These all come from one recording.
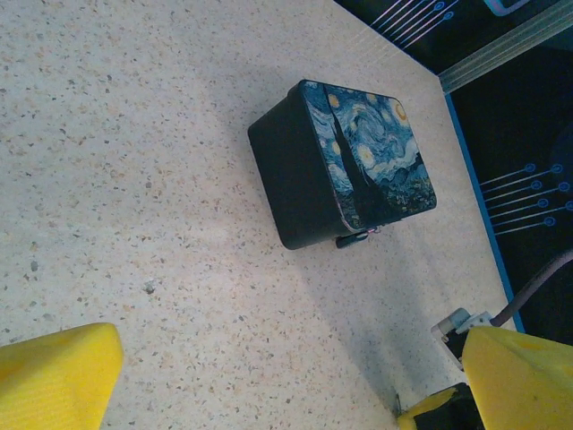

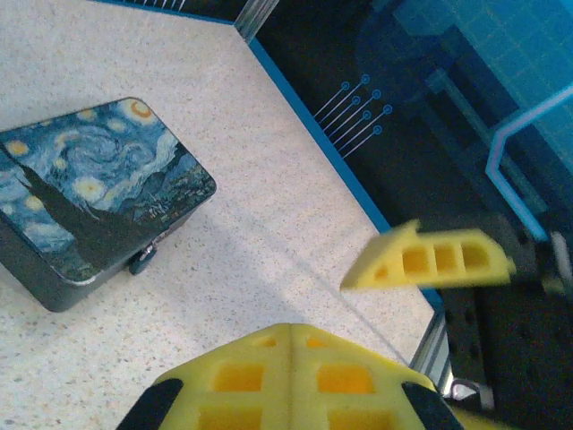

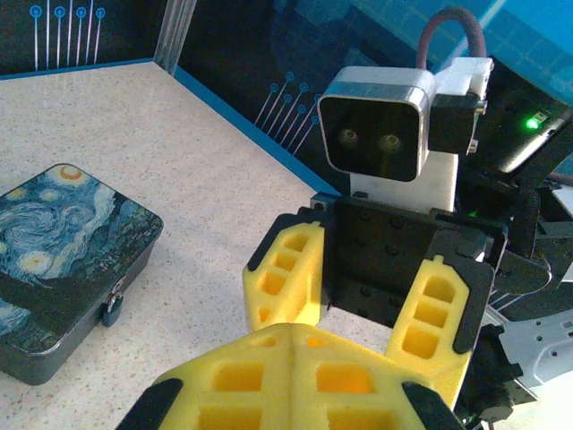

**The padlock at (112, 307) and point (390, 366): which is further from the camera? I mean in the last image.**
the padlock at (112, 307)

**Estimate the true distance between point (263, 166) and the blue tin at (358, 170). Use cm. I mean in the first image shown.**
8.4cm

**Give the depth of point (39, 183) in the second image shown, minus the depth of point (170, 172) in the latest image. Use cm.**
-29.0cm

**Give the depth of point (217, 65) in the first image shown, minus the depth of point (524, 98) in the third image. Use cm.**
14.8cm

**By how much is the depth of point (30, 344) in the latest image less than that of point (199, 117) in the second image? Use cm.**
26.4cm

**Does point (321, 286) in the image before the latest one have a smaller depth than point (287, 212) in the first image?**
no

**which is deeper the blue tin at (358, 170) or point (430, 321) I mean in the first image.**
point (430, 321)

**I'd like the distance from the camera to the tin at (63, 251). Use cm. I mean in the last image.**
30.6cm

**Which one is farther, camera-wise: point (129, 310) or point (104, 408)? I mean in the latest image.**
point (129, 310)

